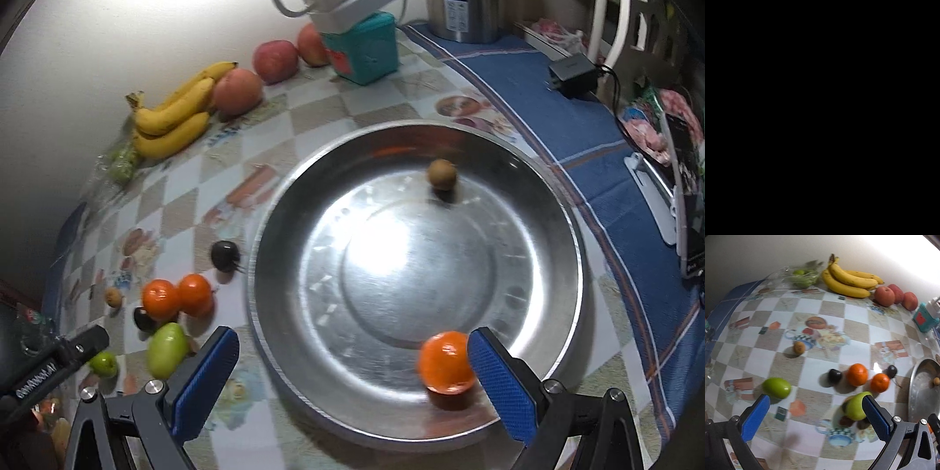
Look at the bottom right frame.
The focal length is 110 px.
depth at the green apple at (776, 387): 157 millimetres.
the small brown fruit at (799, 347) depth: 204 millimetres.
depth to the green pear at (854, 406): 147 millimetres.
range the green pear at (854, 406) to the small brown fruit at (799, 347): 140 millimetres.
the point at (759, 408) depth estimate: 77 millimetres.
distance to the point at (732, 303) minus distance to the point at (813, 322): 71 millimetres.
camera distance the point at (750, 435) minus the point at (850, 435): -97 millimetres.
